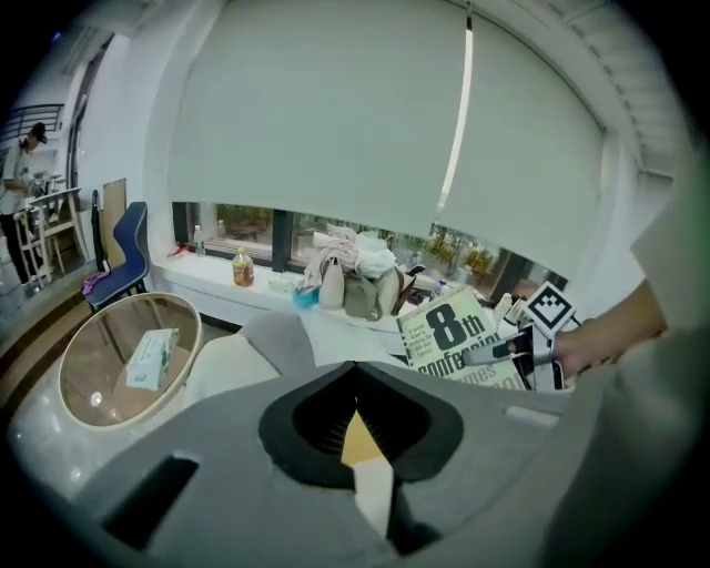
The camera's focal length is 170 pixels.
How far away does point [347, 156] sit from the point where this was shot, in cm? Depth: 68.8 centimetres.
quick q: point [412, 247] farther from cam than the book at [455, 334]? Yep.
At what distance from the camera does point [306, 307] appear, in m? Roughly 0.774 metres from the viewpoint.
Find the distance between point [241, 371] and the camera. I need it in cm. 39.3 centimetres from the camera.
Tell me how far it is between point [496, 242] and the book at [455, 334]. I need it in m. approx 0.960 metres
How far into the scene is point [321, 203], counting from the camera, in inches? Roughly 30.8 inches from the viewpoint.
